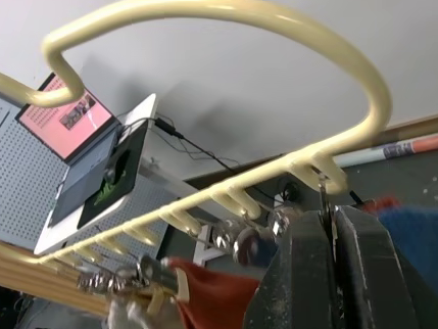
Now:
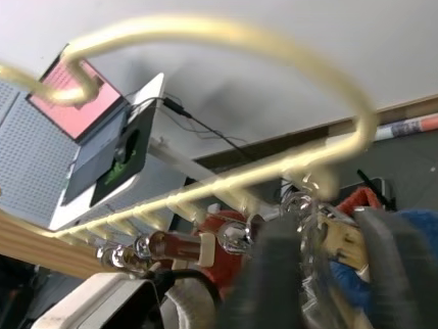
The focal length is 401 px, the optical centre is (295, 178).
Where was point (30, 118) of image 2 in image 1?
[19, 137]
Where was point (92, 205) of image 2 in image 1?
[80, 227]
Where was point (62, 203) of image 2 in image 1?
[49, 225]
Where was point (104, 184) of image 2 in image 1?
[93, 205]
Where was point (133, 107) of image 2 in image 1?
[124, 128]
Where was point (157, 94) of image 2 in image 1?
[149, 114]
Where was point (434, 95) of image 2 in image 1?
[425, 117]
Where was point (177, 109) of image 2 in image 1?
[168, 130]
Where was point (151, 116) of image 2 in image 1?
[142, 137]
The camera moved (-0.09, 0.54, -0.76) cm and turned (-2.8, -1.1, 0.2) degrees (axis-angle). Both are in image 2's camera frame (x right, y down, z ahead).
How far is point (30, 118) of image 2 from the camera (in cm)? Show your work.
Match in image 1: (19, 137)
Lens distortion: too large to triangulate
Depth by eye ~ 137.3 cm
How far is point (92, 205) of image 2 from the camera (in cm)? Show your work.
Match in image 1: (80, 227)
Lens distortion: small
Corrected for the turn = (80, 227) rotated by (2.8, 1.1, -0.2) degrees = (91, 208)
Disparity in y = 208 - 205 = 3 px, too small to triangulate
Depth by eye ~ 105.2 cm
